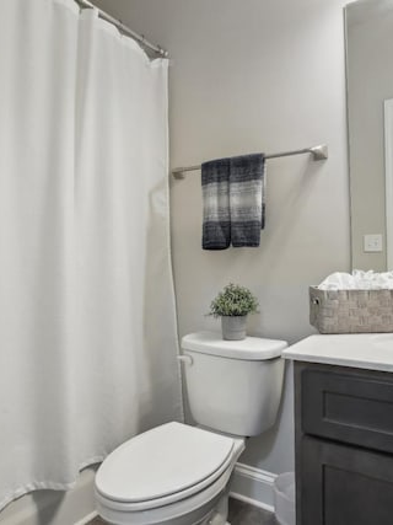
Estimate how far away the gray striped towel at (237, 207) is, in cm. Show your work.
Endpoints: (233, 156), (233, 247)
Actual size: about 37.4 cm
Size in the image = 247 - 156 = 91 px
Focal length: about 390 px
Distance from the camera = focal length * actual size / size in the image = 390 * 37.4 / 91 = 160.3 cm
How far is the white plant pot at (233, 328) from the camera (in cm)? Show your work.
Endpoints: (221, 328), (246, 328)
Actual size: about 10.2 cm
Size in the image = 246 - 221 = 25 px
Distance from the camera = focal length * actual size / size in the image = 390 * 10.2 / 25 = 159.1 cm
